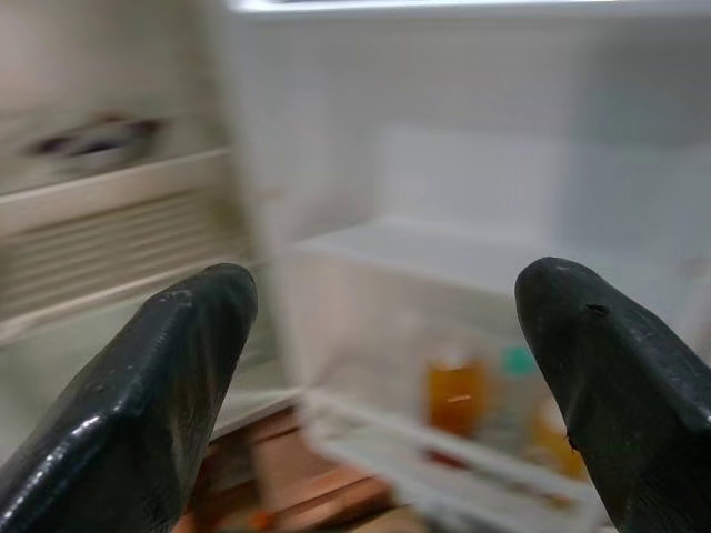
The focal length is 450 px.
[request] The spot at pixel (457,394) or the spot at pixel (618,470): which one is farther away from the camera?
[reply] spot at pixel (457,394)
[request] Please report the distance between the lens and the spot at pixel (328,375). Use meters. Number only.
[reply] 0.601
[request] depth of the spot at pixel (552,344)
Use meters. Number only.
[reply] 0.087
